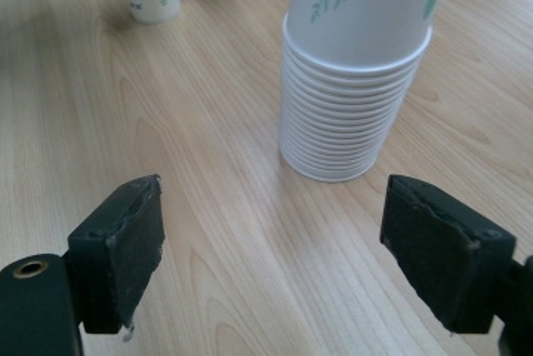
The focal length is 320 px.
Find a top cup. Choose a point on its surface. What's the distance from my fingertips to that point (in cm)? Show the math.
Where the fingertips would meet: at (272, 196), depth ≈ 11.2 cm
Top cup: at (354, 33), depth ≈ 13.3 cm
Ahead = object depth - fingertip depth = 13.3 - 11.2 = 2.1 cm
Right of the fingertips ≈ 3.6 cm
Down from the fingertips ≈ -6.7 cm
Straight-line distance = sqrt(ahead^2 + right^2 + down^2) = sqrt(2.1^2 + 3.6^2 + (-6.7)^2) = 7.9 cm
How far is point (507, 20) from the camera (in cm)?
30.5
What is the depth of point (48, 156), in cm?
25.3
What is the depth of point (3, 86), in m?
0.30
